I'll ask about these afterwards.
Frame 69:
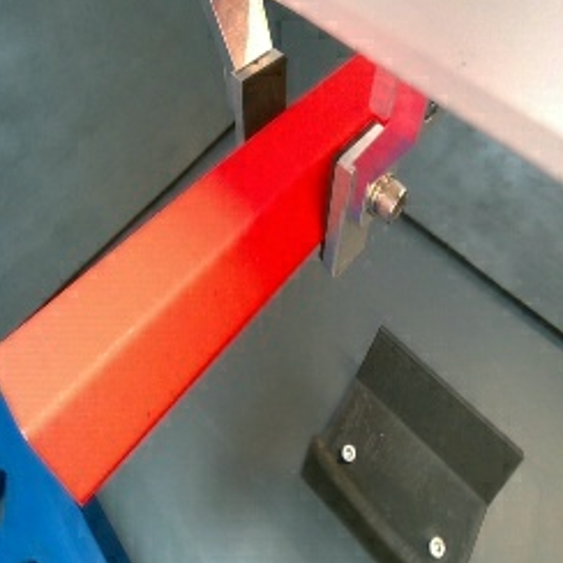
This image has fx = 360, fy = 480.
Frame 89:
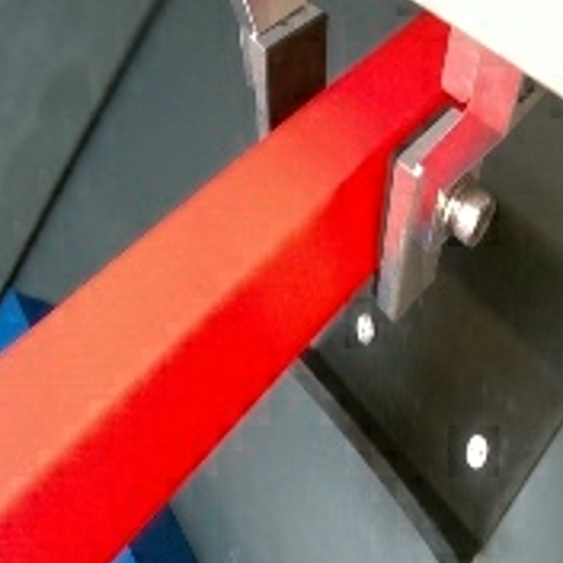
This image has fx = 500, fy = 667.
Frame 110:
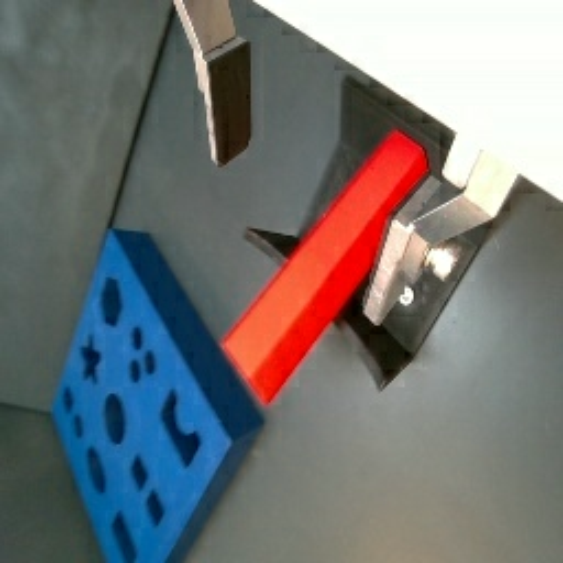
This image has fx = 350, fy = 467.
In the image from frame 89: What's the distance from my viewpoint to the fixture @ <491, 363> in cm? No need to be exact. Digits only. 24
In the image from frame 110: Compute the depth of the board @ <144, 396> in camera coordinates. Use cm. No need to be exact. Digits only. 35
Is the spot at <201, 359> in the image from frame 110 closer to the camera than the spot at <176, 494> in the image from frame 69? No.
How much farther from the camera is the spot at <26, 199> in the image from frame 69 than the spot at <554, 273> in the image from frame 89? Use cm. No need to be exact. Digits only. 10
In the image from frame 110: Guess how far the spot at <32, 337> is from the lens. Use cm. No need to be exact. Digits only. 49
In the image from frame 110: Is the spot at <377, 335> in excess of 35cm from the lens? No.
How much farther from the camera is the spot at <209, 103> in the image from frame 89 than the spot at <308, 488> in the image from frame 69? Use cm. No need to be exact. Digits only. 10
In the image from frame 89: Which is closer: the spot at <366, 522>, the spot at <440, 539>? spot at <440, 539>
